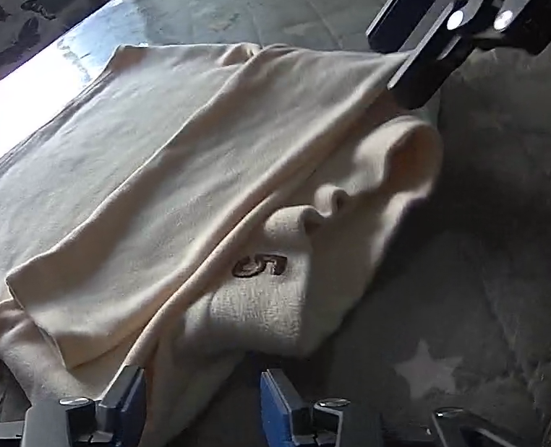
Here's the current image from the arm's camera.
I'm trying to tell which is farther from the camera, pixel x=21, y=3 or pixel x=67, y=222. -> Pixel x=21, y=3 lies farther out.
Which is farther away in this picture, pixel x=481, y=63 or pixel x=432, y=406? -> It's pixel x=481, y=63.
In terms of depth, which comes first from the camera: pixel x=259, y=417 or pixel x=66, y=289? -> Going with pixel x=259, y=417.
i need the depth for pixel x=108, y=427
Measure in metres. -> It's roughly 0.100 meters from the lens.
